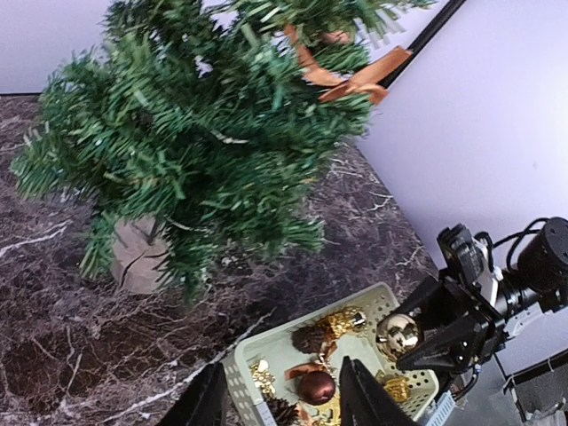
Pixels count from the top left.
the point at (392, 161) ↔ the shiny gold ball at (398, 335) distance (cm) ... 78.8
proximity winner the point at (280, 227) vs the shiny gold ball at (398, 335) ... point at (280, 227)
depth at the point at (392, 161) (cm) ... 93.0
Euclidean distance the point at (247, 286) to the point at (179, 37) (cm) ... 35.2
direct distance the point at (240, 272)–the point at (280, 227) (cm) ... 27.8
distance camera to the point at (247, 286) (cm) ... 42.7
